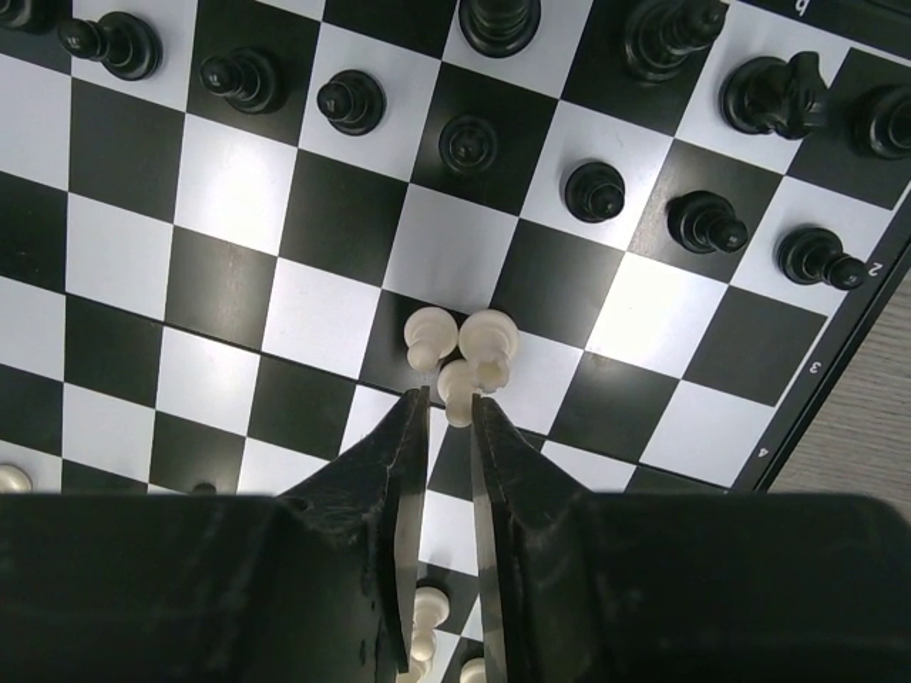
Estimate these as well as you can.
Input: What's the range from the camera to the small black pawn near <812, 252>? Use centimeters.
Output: Approximately 14.4 cm
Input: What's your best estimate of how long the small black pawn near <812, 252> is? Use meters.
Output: Approximately 0.022 m
